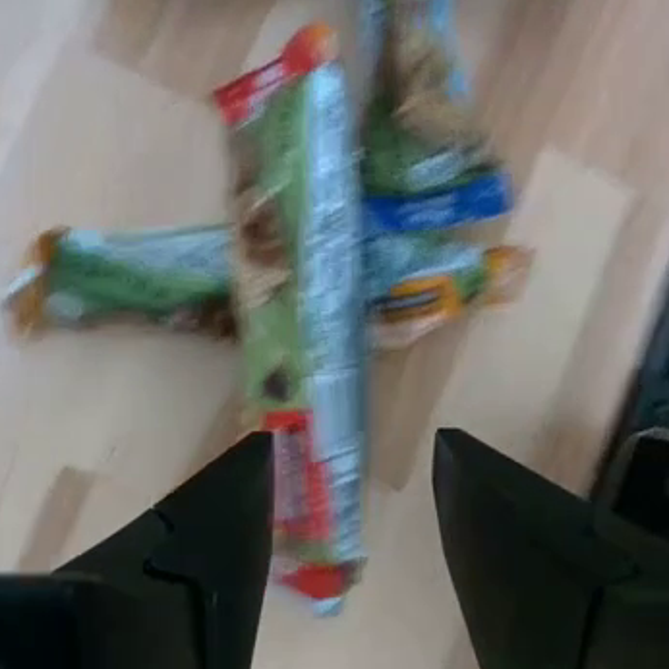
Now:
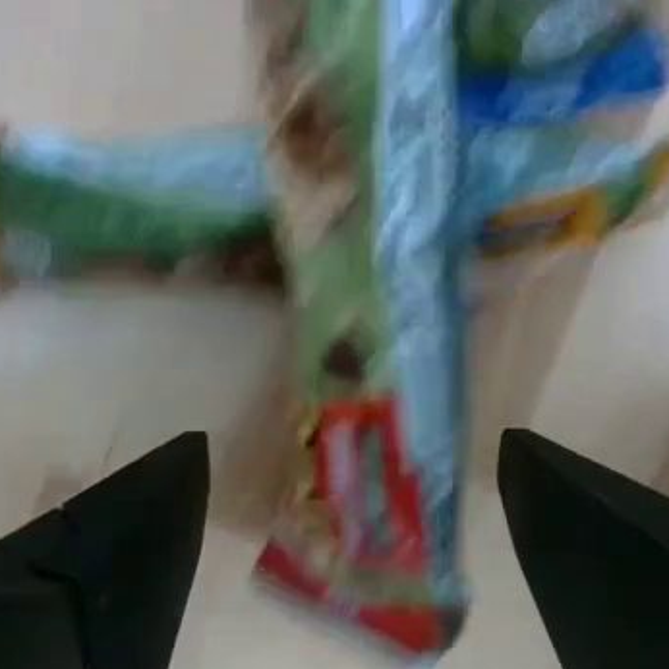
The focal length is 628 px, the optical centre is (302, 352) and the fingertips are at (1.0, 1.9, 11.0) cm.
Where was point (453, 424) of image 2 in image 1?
[357, 433]
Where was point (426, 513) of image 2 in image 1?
[331, 495]
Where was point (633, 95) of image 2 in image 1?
[486, 217]
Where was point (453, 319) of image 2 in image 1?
[358, 361]
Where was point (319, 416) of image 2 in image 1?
[259, 427]
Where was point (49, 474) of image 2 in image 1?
[61, 473]
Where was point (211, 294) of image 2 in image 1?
[187, 340]
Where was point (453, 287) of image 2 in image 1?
[359, 340]
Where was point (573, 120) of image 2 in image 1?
[447, 232]
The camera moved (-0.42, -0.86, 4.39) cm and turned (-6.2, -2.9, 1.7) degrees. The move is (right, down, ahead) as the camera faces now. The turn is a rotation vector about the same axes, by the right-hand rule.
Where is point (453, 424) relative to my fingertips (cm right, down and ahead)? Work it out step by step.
Match in image 1: (357, 433)
Lens distortion: small
Without the rotation = (357, 433) rotated by (6.2, 2.9, -1.7) degrees = (390, 363)
Parallax in x = 390 - 453 = -63 px
Pixels from centre = 390 - 302 = 88 px
Depth = (focal length × move right - pixels from centre × move ahead) / parallax = (628 × (-0.42) - 88 × 4.39) / (-63) = (-263.76 - 386.32) / (-63) = -650.08 / (-63) = 10.3 cm
Right of the camera = (x - centre x) × depth / focal length = (453 - 302) × 10.3 / 628 = 2.5 cm
Down from the camera = (y - centre y) × depth / focal length = (424 - 352) × 10.3 / 628 = 1.2 cm
From the fingertips = (right, down, depth) - fingertips = (2.5, 1.2, 10.3) - (1.0, 1.9, 11.0) = (1.5, -0.7, -0.7) cm
Is that point where the fingertips would close? yes
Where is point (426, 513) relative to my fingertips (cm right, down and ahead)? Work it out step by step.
Match in image 1: (331, 495)
Lens distortion: small
Without the rotation = (331, 495) rotated by (6.2, 2.9, -1.7) degrees = (365, 424)
Parallax in y = 424 - 513 = -89 px
Pixels from centre = 424 - 352 = 72 px
Depth = (focal length × move down - pixels from centre × move ahead) / parallax = (628 × (-0.86) - 72 × 4.39) / (-89) = (-540.08 - 316.08) / (-89) = -856.16 / (-89) = 9.6 cm
Right of the camera = (x - centre x) × depth / focal length = (426 - 302) × 9.6 / 628 = 1.9 cm
Down from the camera = (y - centre y) × depth / focal length = (513 - 352) × 9.6 / 628 = 2.5 cm
From the fingertips = (right, down, depth) - fingertips = (1.9, 2.5, 9.6) - (1.0, 1.9, 11.0) = (0.9, 0.6, -1.4) cm
Is that point where the fingertips would close? yes
